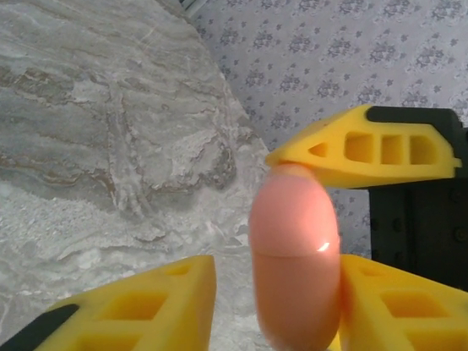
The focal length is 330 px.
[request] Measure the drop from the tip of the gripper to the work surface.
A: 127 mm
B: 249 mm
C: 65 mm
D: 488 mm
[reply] B
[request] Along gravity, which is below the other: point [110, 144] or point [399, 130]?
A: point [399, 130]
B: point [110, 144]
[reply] B
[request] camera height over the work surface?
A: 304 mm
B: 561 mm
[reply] A
